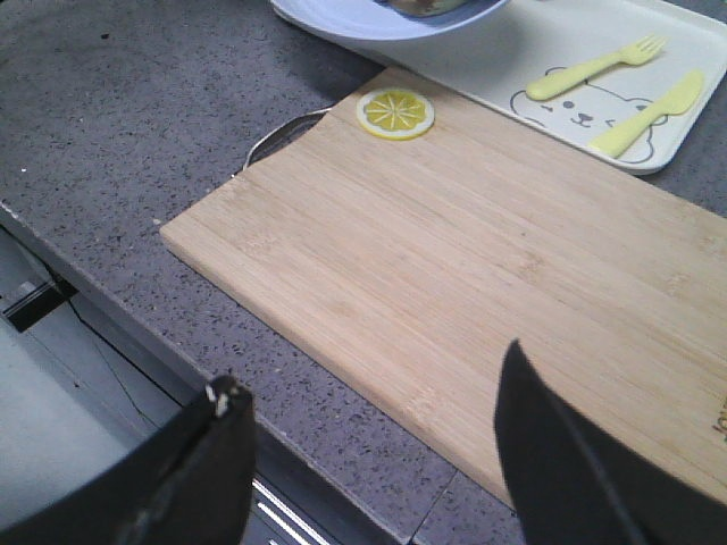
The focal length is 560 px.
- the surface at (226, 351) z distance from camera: 30.6 centimeters
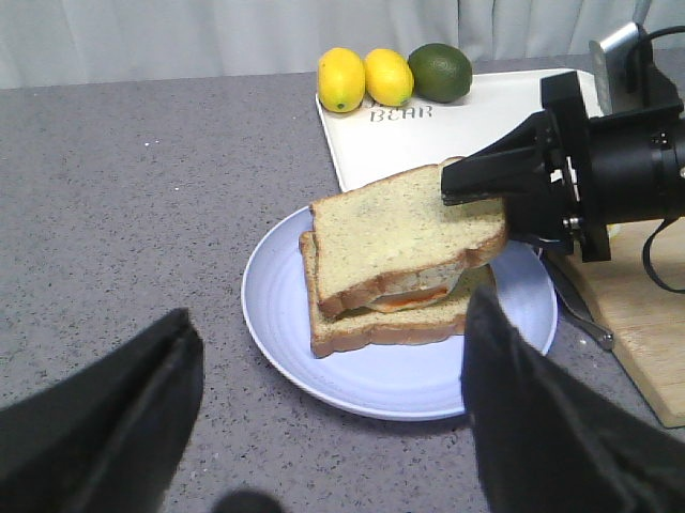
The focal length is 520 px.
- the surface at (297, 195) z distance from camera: 52.4 centimeters
